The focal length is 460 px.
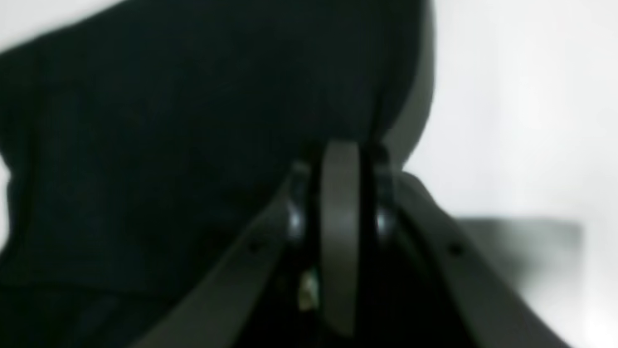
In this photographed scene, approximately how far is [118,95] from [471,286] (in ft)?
0.47

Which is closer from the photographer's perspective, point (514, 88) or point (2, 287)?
point (514, 88)

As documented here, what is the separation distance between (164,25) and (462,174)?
0.11m

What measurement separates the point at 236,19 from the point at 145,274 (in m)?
0.09

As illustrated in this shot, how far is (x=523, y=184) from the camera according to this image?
5.04 inches

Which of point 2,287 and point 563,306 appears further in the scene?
point 2,287

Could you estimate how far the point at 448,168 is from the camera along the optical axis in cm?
13.5

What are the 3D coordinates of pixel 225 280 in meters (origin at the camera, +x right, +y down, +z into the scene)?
(-0.014, 0.018, 0.079)

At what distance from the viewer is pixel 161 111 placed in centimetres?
16.5

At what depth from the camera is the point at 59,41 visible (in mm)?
181

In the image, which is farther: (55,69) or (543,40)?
(55,69)

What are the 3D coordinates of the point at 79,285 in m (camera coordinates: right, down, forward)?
(-0.084, 0.041, 0.172)

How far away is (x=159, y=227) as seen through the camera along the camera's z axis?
0.543 ft

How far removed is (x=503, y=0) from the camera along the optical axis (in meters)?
0.13

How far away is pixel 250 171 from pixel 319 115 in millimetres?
31

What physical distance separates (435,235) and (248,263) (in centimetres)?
3.6

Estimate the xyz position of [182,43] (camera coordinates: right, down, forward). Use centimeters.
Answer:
(-4.2, -4.3, 16.2)

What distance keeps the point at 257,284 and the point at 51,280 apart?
0.437 feet

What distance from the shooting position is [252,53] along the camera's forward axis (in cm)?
15.3

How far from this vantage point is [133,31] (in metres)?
0.17

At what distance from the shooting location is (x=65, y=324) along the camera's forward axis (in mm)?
173
